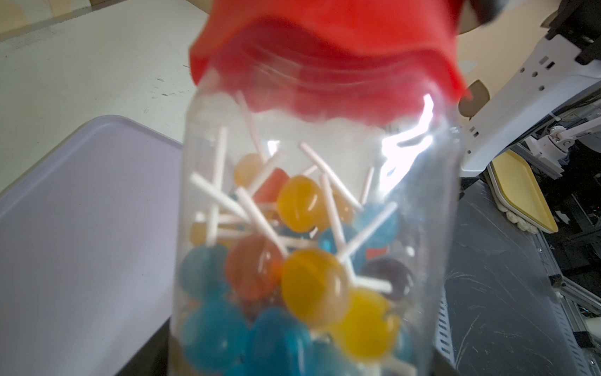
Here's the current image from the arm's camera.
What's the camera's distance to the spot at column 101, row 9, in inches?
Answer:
17.8 in
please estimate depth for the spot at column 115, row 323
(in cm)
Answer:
23.6 cm
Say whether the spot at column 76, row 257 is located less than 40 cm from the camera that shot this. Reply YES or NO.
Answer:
YES
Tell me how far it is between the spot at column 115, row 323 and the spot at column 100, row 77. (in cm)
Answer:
36.4 cm
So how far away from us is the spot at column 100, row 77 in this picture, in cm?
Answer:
37.4 cm
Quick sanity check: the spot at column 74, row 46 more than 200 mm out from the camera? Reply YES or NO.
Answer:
YES
